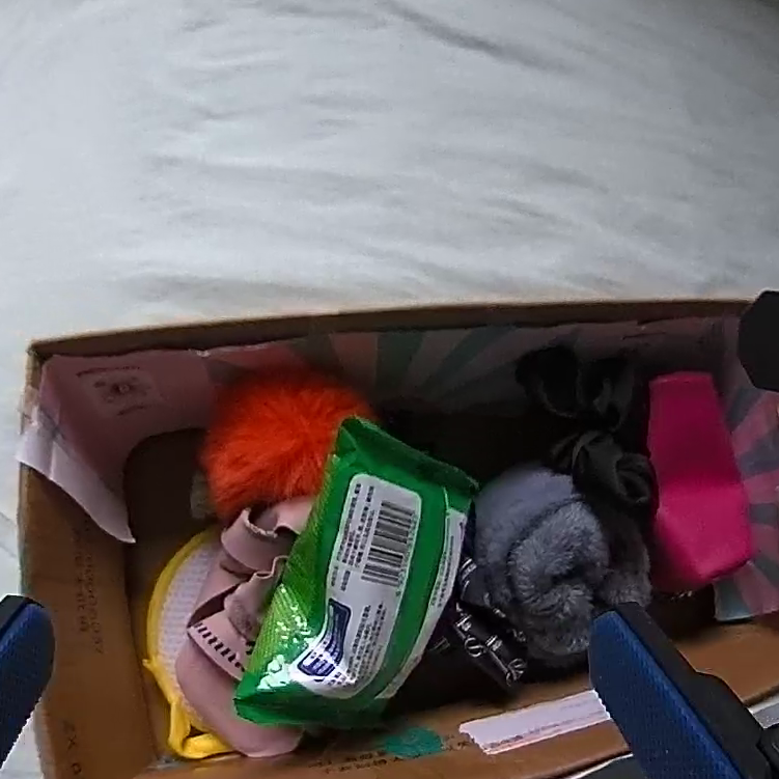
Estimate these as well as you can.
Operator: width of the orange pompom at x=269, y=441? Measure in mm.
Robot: 67 mm
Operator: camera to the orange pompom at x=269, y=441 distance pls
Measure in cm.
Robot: 22.9 cm
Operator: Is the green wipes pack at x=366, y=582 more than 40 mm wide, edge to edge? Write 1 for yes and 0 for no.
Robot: 1
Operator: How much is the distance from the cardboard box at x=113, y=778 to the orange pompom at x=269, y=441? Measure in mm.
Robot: 142 mm
